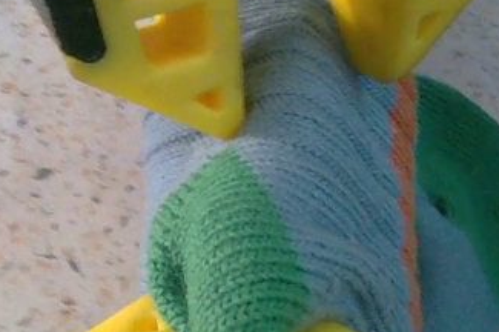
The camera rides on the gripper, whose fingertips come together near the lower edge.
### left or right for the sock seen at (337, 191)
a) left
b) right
b)

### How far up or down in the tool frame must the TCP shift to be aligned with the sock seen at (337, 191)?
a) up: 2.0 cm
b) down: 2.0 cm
a)

